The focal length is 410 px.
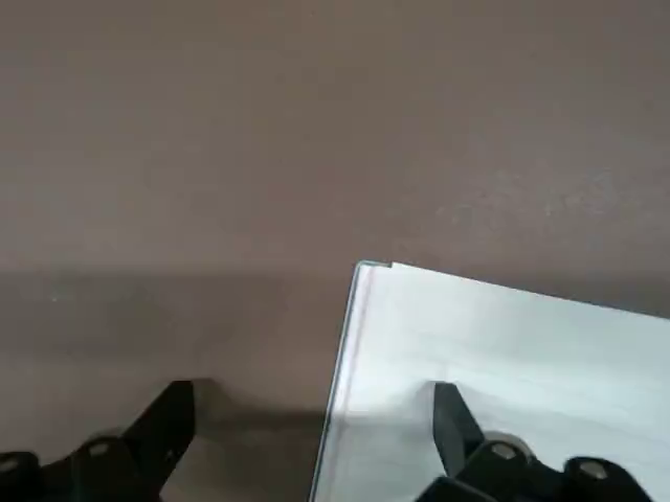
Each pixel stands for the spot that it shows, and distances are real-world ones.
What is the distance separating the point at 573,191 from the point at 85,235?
7.21 inches

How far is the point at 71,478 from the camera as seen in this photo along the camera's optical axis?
0.288 feet

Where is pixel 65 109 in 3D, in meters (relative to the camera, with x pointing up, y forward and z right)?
(0.056, 0.153, -0.103)

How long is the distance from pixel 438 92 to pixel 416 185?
0.04m

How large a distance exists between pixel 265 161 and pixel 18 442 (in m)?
0.14

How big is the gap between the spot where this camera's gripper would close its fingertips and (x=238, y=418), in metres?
0.03

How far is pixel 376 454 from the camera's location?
0.14 meters

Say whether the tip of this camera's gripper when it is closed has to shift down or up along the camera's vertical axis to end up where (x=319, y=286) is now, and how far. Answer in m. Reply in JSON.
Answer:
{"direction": "up", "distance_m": 0.040}

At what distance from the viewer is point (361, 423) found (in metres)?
0.14

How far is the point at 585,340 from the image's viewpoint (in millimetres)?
138

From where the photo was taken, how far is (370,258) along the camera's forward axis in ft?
0.49

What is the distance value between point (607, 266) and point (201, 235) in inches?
5.93

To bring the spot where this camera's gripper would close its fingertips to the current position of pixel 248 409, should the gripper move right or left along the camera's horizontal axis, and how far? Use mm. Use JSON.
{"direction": "left", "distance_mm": 25}

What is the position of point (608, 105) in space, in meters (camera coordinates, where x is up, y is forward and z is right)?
(0.056, 0.149, 0.101)

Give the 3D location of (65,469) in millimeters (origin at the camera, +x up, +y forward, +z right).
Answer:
(-49, 93, -63)

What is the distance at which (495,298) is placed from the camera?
0.460ft

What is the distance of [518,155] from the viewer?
14.9 cm

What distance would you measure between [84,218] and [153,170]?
0.105 feet

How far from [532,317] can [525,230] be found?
0.03 metres

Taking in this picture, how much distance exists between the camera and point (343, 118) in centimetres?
15.1

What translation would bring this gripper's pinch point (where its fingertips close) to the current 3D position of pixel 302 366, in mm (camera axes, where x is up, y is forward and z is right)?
(10, -6, -5)

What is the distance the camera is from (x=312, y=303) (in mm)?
150
